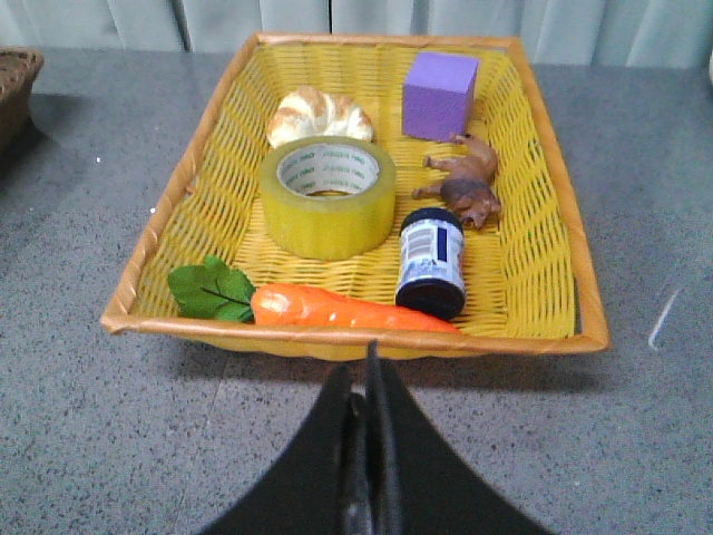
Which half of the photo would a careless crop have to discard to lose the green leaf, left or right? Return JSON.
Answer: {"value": "left"}
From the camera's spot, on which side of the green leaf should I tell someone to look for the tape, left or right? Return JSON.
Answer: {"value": "right"}
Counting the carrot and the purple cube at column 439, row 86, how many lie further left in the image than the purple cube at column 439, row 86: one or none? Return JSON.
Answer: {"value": "one"}
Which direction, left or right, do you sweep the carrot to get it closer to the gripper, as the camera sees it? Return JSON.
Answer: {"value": "right"}
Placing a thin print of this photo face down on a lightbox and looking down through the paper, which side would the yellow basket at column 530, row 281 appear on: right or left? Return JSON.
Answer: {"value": "left"}
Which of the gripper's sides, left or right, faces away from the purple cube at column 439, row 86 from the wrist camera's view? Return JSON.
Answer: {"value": "left"}
